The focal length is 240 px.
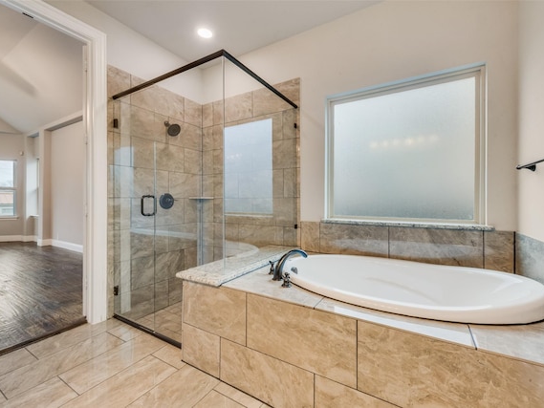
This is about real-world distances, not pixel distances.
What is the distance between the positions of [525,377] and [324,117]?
2.04 meters

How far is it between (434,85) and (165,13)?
7.62 feet

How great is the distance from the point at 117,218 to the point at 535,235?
2.99 meters

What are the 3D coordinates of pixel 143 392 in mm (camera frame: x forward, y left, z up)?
(1326, 678, -1002)

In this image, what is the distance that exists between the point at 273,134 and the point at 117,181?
1488 mm

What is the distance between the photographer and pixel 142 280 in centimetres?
234

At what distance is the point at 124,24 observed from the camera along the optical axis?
7.44ft

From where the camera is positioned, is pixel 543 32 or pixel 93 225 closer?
pixel 543 32

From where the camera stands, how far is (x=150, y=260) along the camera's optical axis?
2.40 meters

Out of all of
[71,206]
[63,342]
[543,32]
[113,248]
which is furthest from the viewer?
[71,206]

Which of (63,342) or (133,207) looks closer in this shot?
(63,342)

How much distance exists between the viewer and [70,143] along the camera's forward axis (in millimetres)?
5039

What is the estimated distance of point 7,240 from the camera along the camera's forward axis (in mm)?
6007

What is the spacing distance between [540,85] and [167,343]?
9.26 ft

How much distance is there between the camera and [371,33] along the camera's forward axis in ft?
6.63

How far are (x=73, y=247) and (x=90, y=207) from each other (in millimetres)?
3959

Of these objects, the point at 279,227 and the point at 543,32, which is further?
the point at 279,227

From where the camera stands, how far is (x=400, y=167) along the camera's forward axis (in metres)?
2.00

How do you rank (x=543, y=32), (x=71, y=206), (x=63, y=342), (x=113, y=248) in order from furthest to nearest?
(x=71, y=206) → (x=113, y=248) → (x=63, y=342) → (x=543, y=32)

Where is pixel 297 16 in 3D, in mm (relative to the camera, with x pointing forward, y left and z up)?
(2139, -233, 1650)

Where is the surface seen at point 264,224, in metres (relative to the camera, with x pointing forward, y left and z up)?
(2.44, 0.07, -0.20)

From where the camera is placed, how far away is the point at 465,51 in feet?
5.58

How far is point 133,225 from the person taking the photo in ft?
7.56
